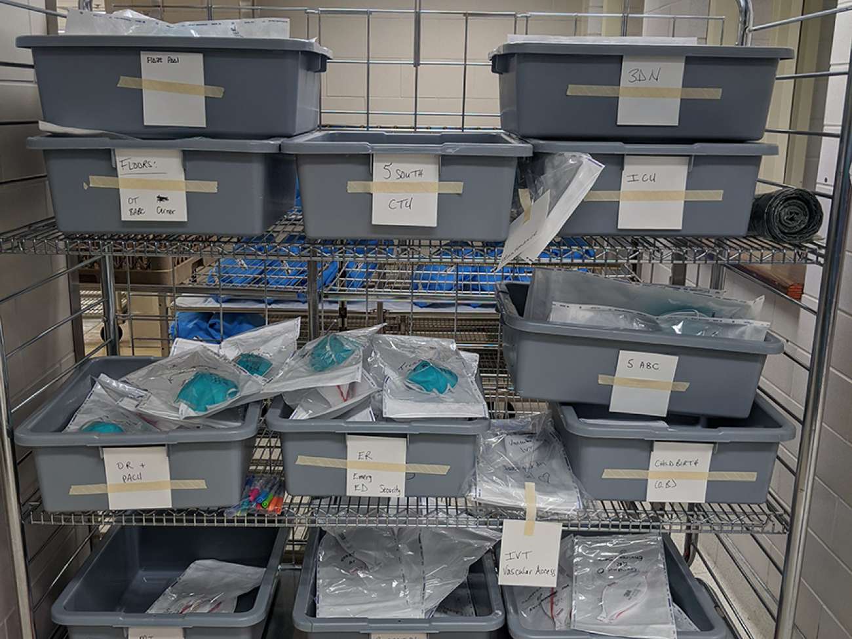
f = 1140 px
A grasp on the black trash bag roll requires a jaw opening of about 0.11 metres.
In real life, the masking tape strip at (677, 474) is about 0.25 metres long.
Edge to edge, the bundle of markers spans 0.08 metres.
